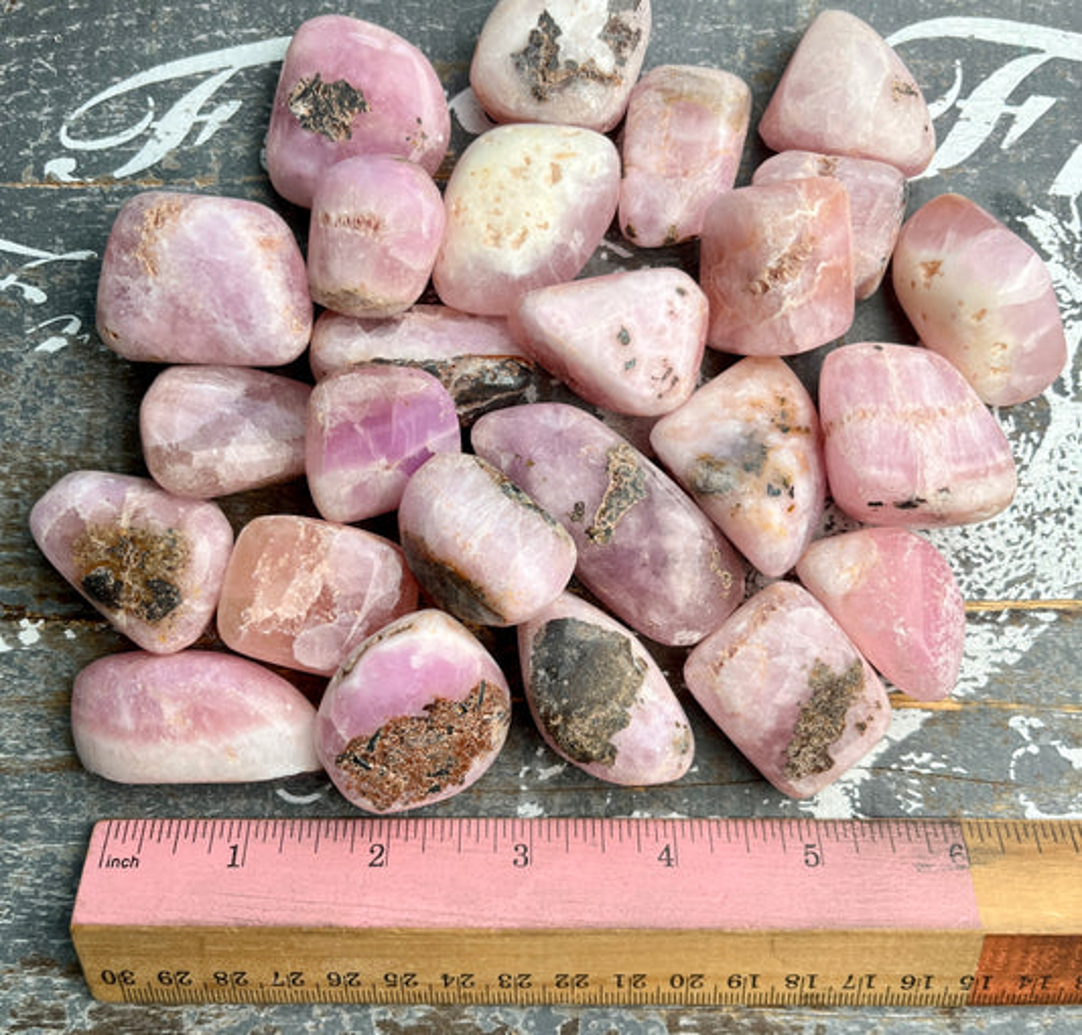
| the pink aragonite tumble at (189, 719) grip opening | 1 inch |
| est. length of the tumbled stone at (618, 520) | 2 inches |
